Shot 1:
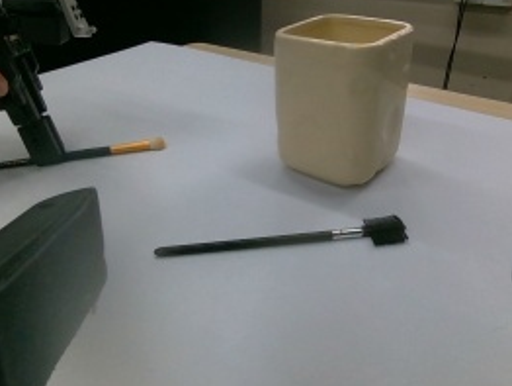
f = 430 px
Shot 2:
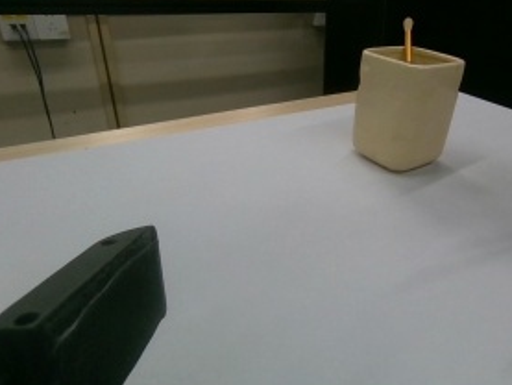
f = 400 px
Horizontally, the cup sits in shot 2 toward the right.
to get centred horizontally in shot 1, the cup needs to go left.
